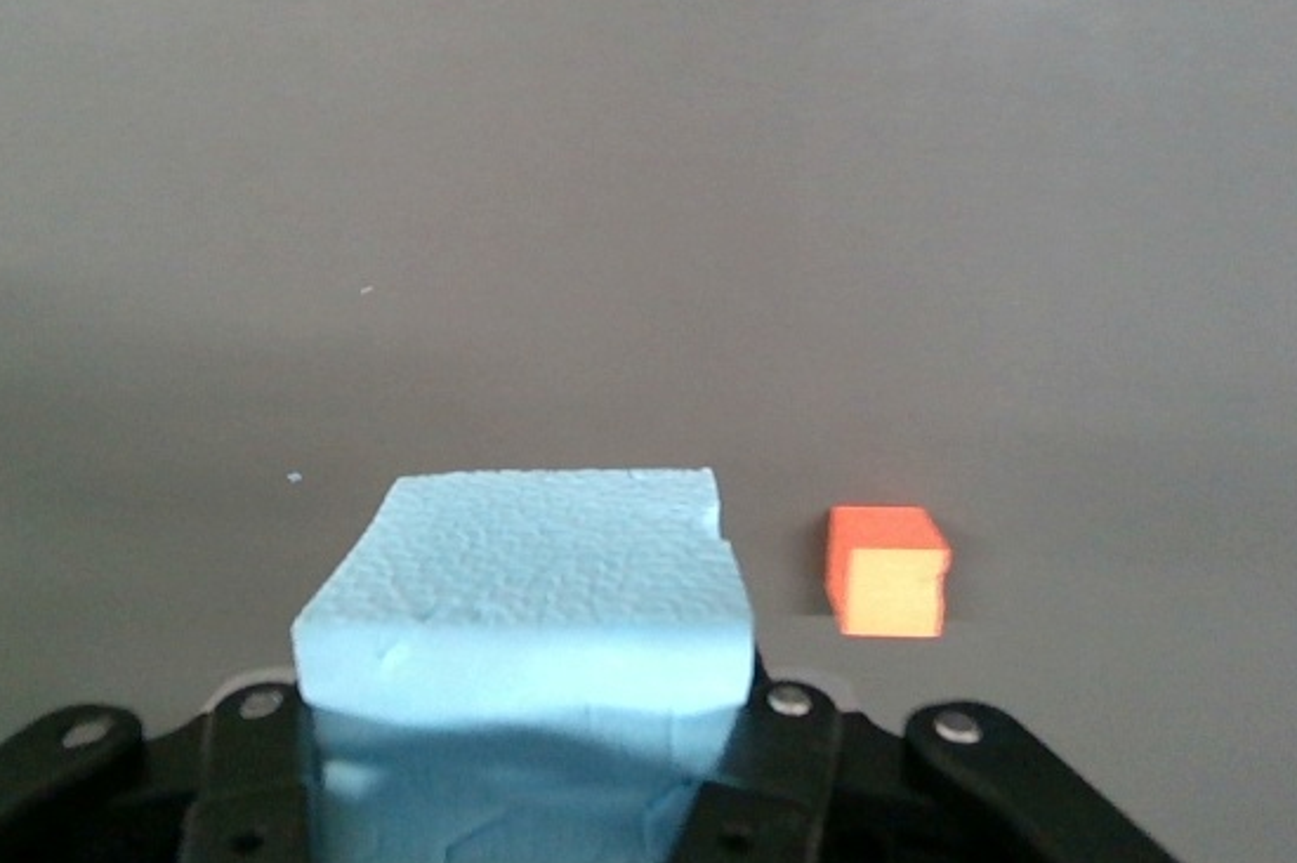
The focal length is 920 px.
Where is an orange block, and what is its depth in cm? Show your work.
Position in the image: (885, 550)
Opposite edges: (887, 508), (887, 635)
Apparent span = 635 − 508 = 127 px
Actual span ≈ 8.2 cm
Depth = focal length × actual span ÷ apparent span = 920 × 8.2 ÷ 127 = 59.4 cm
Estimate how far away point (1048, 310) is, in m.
0.591
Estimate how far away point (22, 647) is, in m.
0.694
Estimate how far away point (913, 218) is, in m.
0.583
